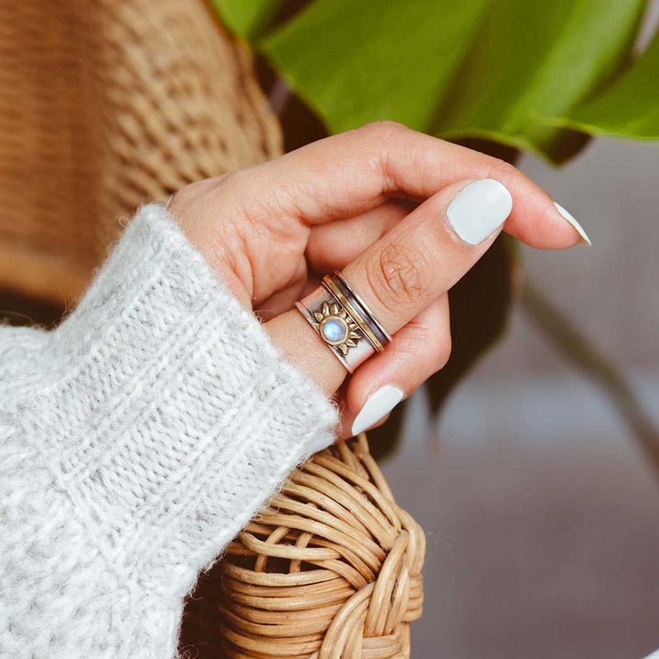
Find the depth of the ring at (343,321).
A. 27.1 centimetres B. 3.0 centimetres C. 6.3 centimetres D. 13.0 centimetres
Answer:
A
how long is the thing, the ring at (343,321)
Answer:
2.1 centimetres
